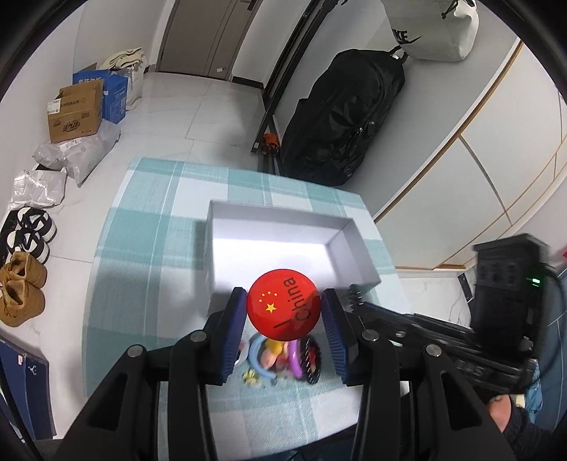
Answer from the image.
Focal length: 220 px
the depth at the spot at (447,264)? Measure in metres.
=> 1.106 m.
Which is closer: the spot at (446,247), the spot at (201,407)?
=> The spot at (201,407).
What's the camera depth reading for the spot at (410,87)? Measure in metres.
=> 0.372 m.
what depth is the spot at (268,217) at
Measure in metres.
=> 0.245 m.
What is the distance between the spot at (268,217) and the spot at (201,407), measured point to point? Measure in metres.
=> 0.214 m.
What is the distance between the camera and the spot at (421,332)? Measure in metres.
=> 0.115 m.
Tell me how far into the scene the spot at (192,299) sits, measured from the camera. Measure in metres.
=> 0.200 m.
